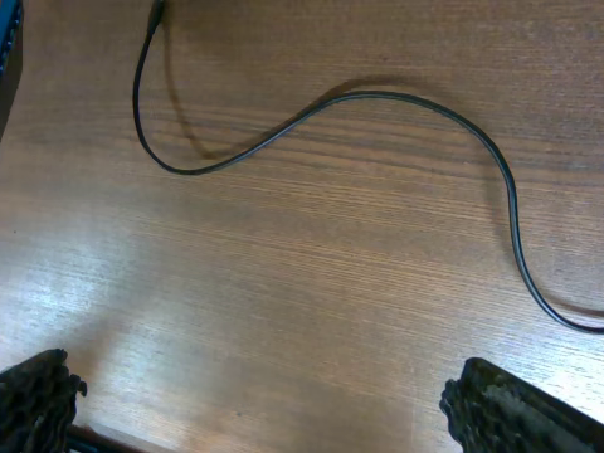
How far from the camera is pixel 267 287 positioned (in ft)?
1.11

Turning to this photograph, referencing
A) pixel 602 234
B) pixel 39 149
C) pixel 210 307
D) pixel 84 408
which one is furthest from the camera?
pixel 84 408

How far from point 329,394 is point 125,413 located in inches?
8.76

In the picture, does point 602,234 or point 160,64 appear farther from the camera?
point 160,64

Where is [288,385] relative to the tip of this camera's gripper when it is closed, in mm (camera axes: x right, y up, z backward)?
(-3, -102, -255)

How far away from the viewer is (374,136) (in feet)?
0.97

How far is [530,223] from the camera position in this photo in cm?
28.0

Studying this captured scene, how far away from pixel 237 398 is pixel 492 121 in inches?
11.94

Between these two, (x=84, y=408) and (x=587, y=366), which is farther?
(x=84, y=408)

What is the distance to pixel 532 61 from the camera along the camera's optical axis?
0.867 feet

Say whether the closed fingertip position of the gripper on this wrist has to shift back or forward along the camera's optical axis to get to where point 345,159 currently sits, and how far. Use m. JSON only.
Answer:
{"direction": "forward", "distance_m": 0.210}

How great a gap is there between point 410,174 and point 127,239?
25.6 centimetres

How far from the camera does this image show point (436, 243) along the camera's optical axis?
29.8cm

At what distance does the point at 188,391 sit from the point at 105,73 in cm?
30.3

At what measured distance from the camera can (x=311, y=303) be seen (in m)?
0.33

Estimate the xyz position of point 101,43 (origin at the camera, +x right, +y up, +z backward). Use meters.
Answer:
(-0.177, 0.162, -0.344)

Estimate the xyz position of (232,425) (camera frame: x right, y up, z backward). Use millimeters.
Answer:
(-65, -185, -374)

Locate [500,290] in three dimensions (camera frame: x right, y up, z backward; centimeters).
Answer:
(13.5, -4.4, -29.2)

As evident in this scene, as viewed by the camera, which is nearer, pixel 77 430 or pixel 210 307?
pixel 210 307

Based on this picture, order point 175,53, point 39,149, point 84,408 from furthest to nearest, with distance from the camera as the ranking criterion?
point 84,408, point 39,149, point 175,53

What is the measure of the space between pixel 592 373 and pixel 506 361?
5.0cm

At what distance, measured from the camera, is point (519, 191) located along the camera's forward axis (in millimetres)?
279

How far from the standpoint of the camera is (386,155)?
297mm

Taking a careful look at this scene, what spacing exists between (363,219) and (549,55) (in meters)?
0.15

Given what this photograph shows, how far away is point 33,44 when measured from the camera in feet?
1.20

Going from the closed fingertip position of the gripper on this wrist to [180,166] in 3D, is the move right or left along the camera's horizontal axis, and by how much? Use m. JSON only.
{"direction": "left", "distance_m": 0.096}

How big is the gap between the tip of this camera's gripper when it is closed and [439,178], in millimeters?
231
